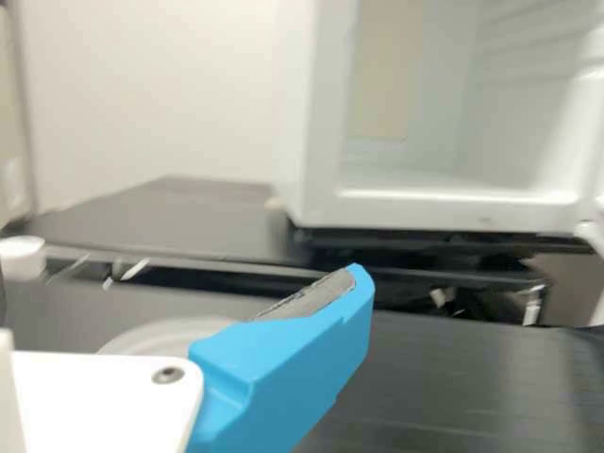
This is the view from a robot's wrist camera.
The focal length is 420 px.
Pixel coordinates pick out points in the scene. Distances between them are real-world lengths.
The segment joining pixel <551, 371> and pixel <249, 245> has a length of 12.9 inches.
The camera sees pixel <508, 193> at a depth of 18.8 inches.
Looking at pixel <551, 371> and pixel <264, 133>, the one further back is pixel <264, 133>.
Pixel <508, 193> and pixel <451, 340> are 9.9 inches apart.
